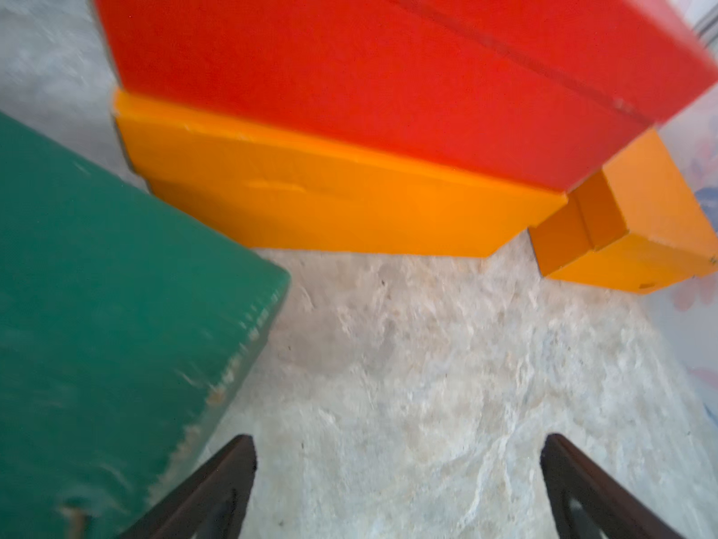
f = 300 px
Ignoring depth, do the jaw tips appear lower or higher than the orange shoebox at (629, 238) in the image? In the image, the jaw tips appear lower than the orange shoebox at (629, 238).
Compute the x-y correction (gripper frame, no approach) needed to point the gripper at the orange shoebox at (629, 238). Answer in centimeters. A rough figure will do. To line the gripper up with the orange shoebox at (629, 238) in its own frame, it should move 26cm to the right and 3cm down.
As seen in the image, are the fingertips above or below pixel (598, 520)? The fingertips appear above pixel (598, 520) in the image.
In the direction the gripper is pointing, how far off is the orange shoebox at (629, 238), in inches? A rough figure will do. The orange shoebox at (629, 238): 10in.
